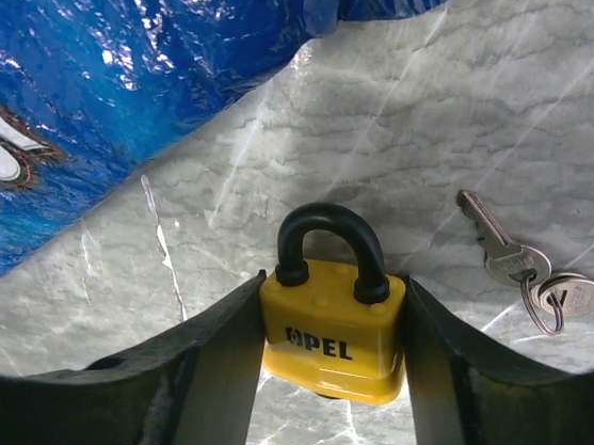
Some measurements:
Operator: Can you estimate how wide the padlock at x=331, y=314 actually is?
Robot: 4.2 cm
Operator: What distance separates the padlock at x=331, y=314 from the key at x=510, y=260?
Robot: 5.8 cm
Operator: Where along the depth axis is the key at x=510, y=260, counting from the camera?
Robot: 13.0 cm
